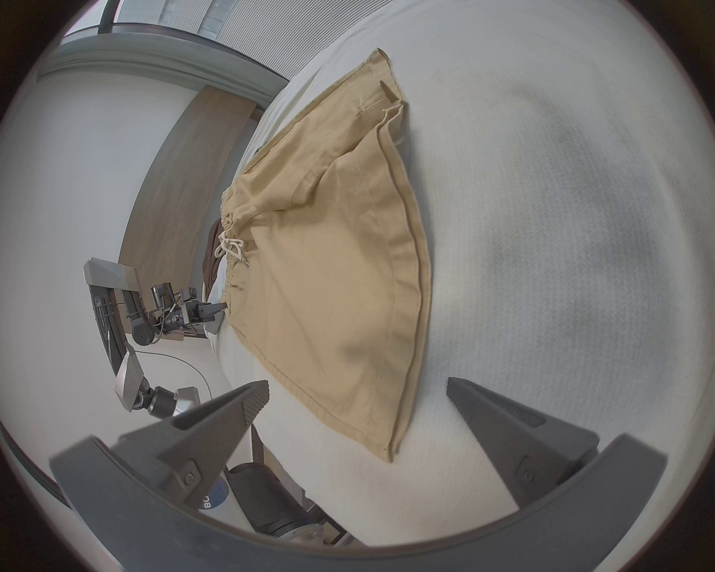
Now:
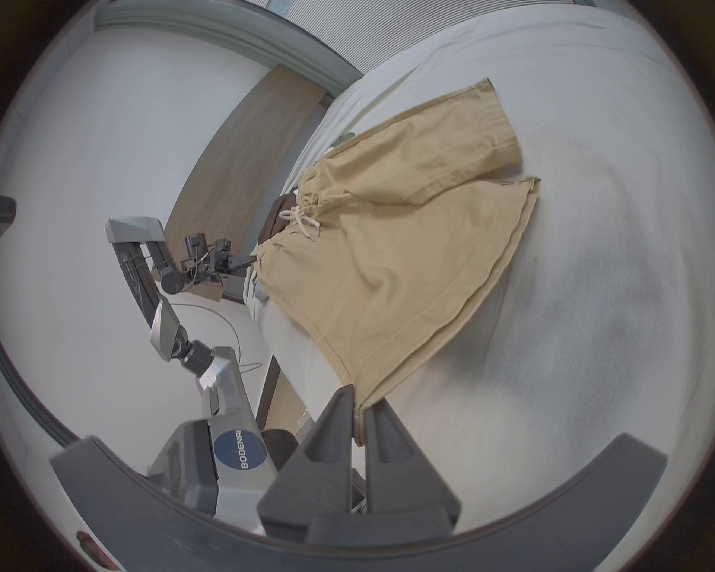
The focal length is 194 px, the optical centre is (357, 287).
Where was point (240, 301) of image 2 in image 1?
[203, 336]
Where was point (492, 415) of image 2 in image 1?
[410, 450]
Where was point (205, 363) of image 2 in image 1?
[169, 408]
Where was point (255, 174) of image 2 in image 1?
[194, 203]
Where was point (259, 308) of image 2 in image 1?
[215, 341]
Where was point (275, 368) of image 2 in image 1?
hidden
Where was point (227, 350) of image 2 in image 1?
[190, 390]
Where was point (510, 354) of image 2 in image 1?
[417, 374]
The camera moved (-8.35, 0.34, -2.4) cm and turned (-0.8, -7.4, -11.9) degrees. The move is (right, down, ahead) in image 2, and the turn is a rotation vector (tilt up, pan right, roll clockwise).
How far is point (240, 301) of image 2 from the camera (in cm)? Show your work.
Same point in image 1: (203, 336)
Lens distortion: too large to triangulate
Depth ≈ 94.5 cm
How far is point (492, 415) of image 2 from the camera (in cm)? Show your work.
Same point in image 1: (410, 450)
Lens distortion: too large to triangulate
Depth ≈ 11.6 cm
